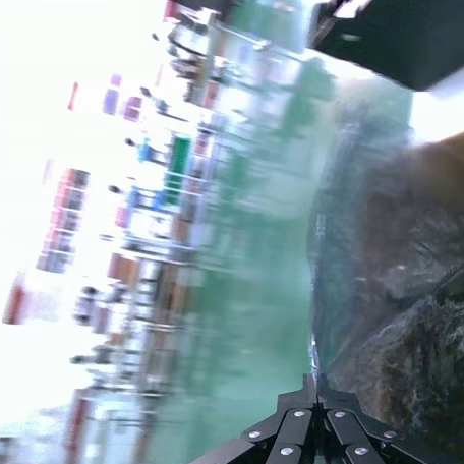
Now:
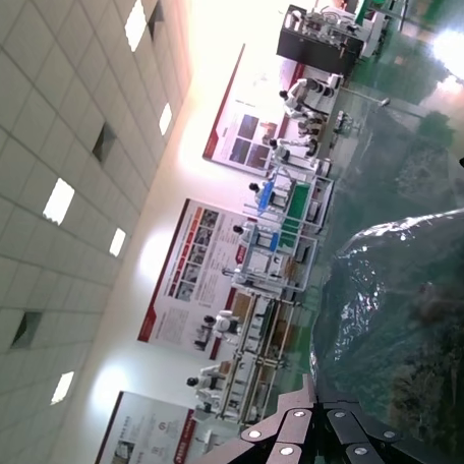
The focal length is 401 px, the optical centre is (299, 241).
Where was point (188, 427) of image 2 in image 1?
[77, 408]
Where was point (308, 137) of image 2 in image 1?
[184, 82]
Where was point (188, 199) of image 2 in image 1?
[51, 160]
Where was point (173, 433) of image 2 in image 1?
[60, 417]
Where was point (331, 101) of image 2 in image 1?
[205, 39]
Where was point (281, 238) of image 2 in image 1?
[164, 196]
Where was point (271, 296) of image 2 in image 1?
[159, 258]
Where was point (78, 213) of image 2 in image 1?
out of view
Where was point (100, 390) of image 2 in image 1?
out of view
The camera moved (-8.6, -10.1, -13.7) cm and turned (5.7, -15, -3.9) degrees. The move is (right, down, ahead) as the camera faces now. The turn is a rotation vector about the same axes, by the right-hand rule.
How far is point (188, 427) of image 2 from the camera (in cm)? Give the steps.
Match in image 1: (77, 408)
Lens distortion: small
Without the rotation = (77, 408) rotated by (-5.7, 15, 3.9) degrees = (182, 425)
Shift in x = 182 - 188 = -6 px, too small to triangulate
Depth by eye ≈ 712.3 cm
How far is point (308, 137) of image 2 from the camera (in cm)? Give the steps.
Match in image 1: (184, 82)
Lens distortion: small
Without the rotation = (184, 82) rotated by (-5.7, 15, 3.9) degrees = (303, 128)
Shift in y = 128 - 137 = -9 px, too small to triangulate
Depth by eye ≈ 520.3 cm
